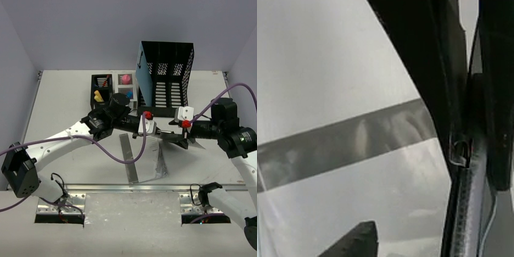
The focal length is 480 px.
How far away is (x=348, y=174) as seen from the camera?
0.440 meters

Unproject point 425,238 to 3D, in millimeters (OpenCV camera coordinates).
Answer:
(36, 97, 420)

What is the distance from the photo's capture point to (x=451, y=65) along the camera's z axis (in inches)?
5.81

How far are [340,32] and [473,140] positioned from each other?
35.8 cm

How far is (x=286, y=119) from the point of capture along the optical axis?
1.512 feet

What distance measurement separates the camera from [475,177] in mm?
150

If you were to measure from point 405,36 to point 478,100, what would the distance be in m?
0.045

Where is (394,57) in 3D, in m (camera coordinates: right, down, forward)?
(0.010, -0.070, 0.491)

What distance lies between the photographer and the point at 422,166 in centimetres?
44.8

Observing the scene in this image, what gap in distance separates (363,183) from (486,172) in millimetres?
286

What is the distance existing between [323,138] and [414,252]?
13.4 centimetres

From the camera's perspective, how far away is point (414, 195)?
0.436m

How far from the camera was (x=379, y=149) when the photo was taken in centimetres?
45.2

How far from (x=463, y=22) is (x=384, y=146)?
0.540ft

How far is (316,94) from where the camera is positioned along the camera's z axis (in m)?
0.472

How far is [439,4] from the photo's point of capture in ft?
0.445

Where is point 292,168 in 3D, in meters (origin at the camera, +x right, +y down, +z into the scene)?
(-0.080, 0.036, 0.440)

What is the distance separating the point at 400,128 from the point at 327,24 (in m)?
0.130
